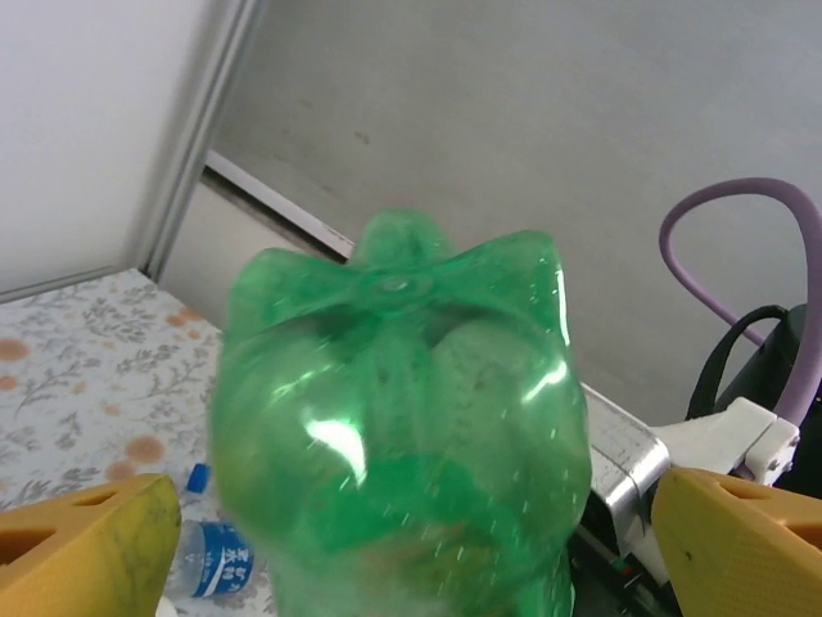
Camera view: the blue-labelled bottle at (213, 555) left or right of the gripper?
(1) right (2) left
2
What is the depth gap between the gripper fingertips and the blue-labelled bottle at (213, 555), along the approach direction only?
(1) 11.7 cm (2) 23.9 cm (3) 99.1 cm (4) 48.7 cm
2
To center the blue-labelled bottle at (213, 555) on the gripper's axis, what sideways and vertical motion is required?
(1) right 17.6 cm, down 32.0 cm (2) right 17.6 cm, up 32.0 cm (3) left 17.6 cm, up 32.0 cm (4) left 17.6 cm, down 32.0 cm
4
